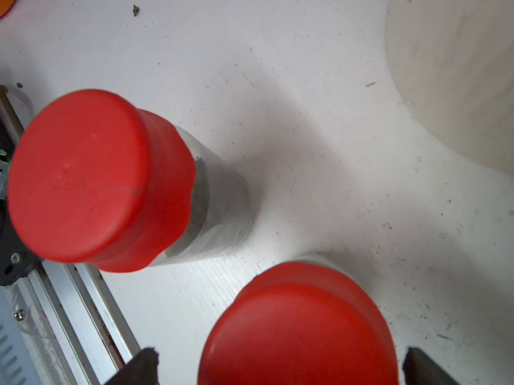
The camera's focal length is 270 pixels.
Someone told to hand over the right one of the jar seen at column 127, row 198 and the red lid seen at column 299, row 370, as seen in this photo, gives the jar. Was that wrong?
yes

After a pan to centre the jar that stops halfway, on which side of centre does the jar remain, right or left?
left

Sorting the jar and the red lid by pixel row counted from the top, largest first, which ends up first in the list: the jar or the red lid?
the red lid

